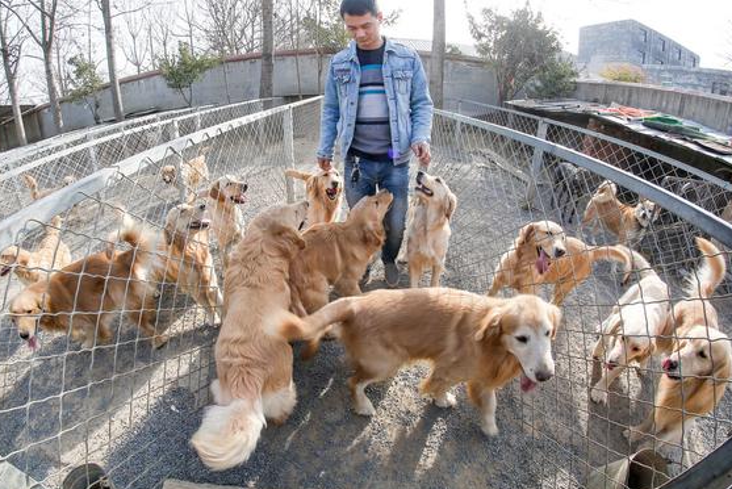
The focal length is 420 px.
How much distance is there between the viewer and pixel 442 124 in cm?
773

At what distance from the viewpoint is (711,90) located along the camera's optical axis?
645 inches

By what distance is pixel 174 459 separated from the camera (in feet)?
8.07

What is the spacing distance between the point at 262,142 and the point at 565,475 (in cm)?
574

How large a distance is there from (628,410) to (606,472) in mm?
967

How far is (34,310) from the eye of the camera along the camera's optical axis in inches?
113

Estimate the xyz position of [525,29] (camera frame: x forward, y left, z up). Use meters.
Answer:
(13.83, -5.20, 7.08)

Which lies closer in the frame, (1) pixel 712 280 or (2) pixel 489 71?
(1) pixel 712 280

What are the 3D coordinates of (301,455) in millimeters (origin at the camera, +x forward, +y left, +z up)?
(2528, 396, -1279)

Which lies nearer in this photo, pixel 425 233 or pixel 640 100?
pixel 425 233

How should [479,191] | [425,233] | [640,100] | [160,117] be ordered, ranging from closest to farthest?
[425,233]
[479,191]
[160,117]
[640,100]

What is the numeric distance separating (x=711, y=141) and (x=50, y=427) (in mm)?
9521

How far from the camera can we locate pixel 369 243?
11.4ft

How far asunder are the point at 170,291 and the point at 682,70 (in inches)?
897

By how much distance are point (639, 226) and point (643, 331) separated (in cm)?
340

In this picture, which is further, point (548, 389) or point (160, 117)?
point (160, 117)

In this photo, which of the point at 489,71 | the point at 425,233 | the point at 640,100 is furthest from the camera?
the point at 489,71

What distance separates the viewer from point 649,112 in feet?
34.1

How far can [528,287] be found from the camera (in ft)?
12.4

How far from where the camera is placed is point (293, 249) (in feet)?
10.2

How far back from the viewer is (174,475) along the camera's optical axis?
2373 millimetres

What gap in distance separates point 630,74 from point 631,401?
18058 millimetres

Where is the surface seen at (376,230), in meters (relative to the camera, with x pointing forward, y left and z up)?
(3.43, -0.08, 0.12)
